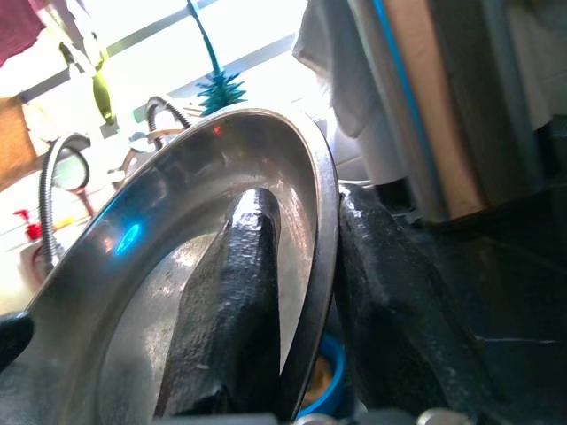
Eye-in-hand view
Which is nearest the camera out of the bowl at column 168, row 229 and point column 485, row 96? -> bowl at column 168, row 229
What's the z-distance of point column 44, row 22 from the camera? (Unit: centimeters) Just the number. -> 52.4
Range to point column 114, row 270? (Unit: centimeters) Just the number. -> 21.3
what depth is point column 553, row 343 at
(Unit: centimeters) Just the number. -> 17.1
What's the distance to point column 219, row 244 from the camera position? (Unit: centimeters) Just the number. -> 6.9
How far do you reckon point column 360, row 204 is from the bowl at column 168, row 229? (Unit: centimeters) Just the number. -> 15.7
